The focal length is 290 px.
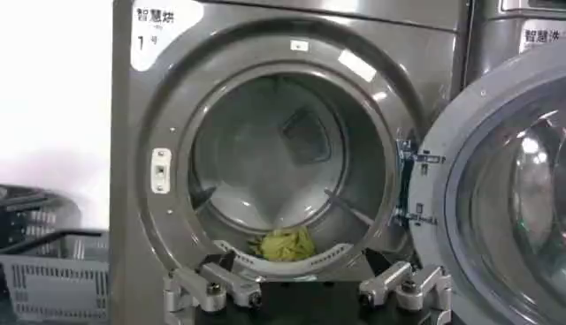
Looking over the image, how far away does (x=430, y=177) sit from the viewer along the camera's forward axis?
0.194m

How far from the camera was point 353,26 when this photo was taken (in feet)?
0.659

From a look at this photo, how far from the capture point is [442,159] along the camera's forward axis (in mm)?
190

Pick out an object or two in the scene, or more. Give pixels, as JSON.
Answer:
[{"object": "yellow-green clothes", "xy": [285, 244]}]
